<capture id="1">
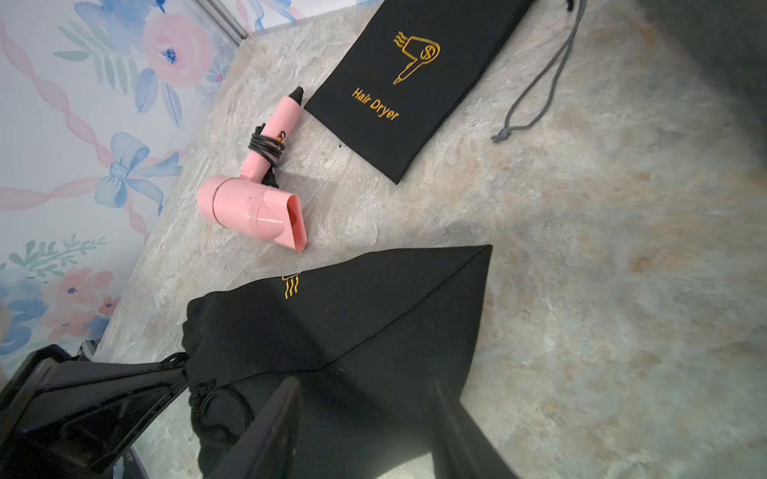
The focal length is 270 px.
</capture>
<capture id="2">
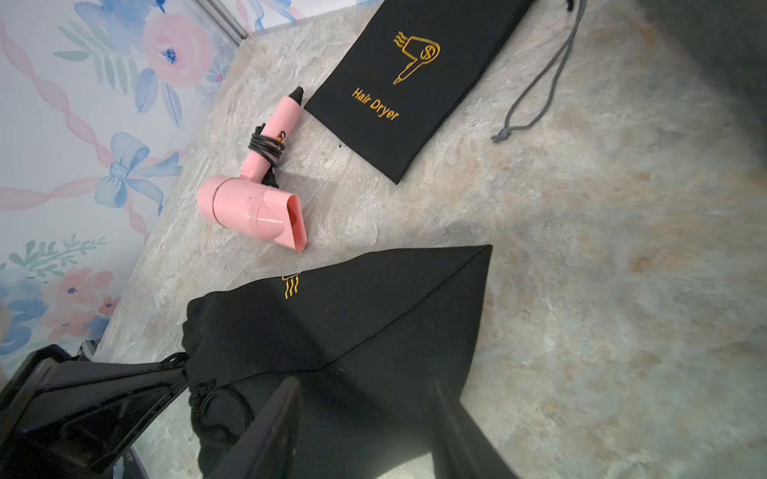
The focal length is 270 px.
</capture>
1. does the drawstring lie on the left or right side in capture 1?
Right.
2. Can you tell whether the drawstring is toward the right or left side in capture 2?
Right.
